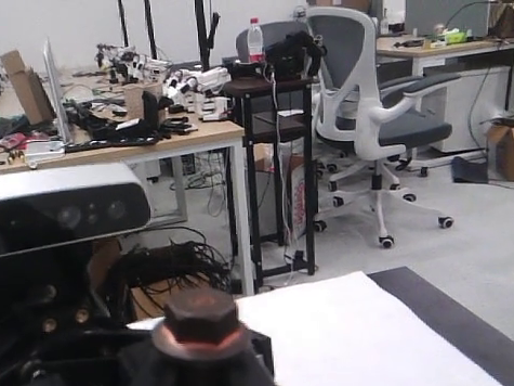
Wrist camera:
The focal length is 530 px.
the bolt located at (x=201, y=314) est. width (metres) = 0.015
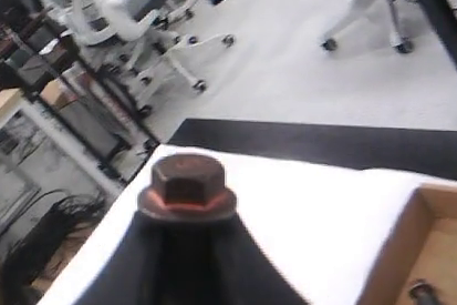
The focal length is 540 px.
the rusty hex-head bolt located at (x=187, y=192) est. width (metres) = 0.016
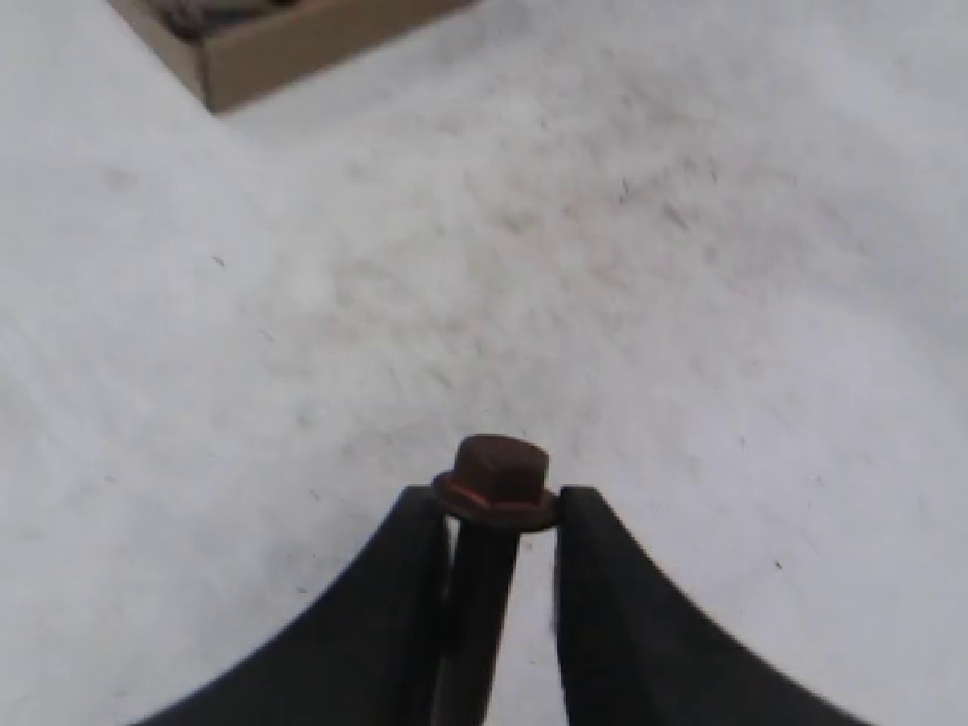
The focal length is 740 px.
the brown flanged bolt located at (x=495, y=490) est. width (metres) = 0.015
